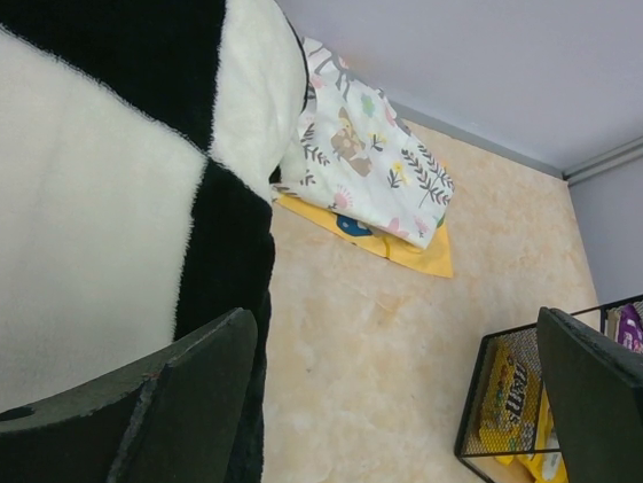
[request] From the camera's point of view, which is nearer: the spot at pixel (549,261) or the spot at pixel (173,45)?
[reply] The spot at pixel (173,45).
[request] what is the distance from camera to the spot at pixel (641,178) minus the distance to the spot at pixel (485,9)
In inches, please.
[reply] 12.9 inches.
[request] How much is the distance from the spot at pixel (528,164) to the spot at pixel (206,419) (inches)?
[reply] 33.6 inches.
[request] Is it more than 6 inches from the camera to the spot at pixel (206,419)? True or false?
[reply] False.
[request] Depth of the spot at pixel (275,378) from the viewer (inches)?
[reply] 16.4 inches.
[request] For this image, is the spot at pixel (528,164) less than 20 inches away from the camera? True or false?
[reply] False.
[request] How far is the spot at pixel (485,9) to the spot at pixel (549,261) (inches)?
[reply] 16.7 inches.
